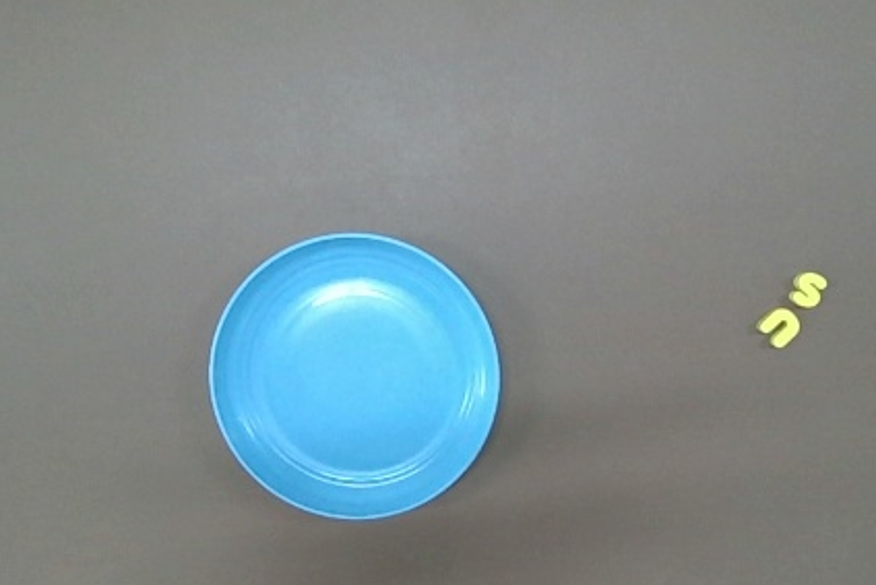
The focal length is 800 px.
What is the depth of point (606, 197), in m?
0.554
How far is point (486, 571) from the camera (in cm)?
59.0
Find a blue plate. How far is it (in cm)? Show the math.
Pixel: (356, 379)
Opposite edges: (209, 377), (501, 377)
Apparent size = 501 - 209 = 292 px
Real size ≈ 19.9 cm
Depth = focal length * real size / apparent size = 800 * 19.9 / 292 = 54.5 cm
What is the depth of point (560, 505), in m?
0.584
